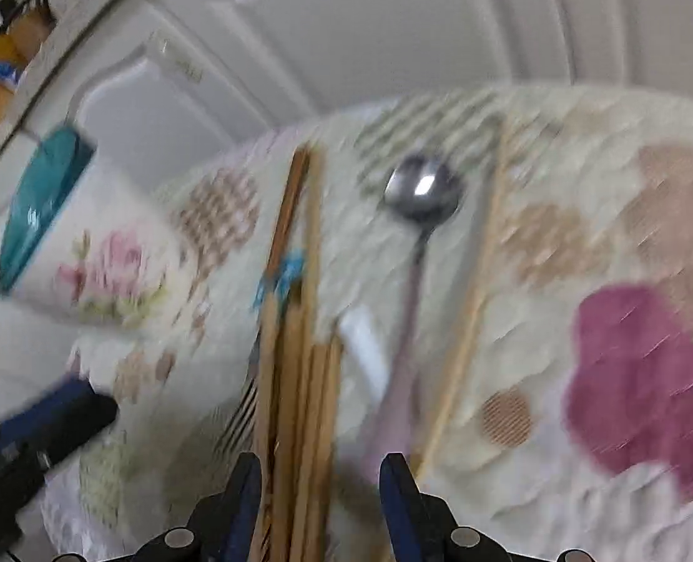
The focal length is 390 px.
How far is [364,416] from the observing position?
5.82 inches

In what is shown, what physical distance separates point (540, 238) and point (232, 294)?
17.0 cm

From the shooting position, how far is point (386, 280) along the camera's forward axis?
6.99 inches

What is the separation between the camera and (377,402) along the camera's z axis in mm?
149

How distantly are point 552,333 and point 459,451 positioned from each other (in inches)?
2.24

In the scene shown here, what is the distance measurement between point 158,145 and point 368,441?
69.5 centimetres

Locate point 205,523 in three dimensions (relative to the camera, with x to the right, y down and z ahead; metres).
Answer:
(-0.033, 0.056, 0.073)

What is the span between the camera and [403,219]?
0.191 meters

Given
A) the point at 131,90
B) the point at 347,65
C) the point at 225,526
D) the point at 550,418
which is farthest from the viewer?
the point at 131,90

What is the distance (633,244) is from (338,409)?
148mm

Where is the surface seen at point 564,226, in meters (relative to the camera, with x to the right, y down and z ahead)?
(0.095, -0.029, 0.150)

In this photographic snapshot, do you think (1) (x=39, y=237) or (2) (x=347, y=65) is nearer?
(1) (x=39, y=237)

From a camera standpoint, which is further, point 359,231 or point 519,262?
point 359,231

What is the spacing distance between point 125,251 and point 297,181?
11.7 cm

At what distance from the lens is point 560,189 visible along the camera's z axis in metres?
0.159

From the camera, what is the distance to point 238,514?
7.8cm

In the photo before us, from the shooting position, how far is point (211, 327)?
21.8 centimetres

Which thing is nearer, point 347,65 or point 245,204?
point 245,204

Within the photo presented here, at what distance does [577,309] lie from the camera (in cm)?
13.1

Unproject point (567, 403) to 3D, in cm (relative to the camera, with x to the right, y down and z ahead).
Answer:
(7.9, 3.8, 11.5)

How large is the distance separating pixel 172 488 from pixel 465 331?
0.171m

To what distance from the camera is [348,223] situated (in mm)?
207

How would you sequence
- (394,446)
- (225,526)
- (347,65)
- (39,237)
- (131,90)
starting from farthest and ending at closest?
(131,90) > (347,65) > (39,237) > (394,446) > (225,526)
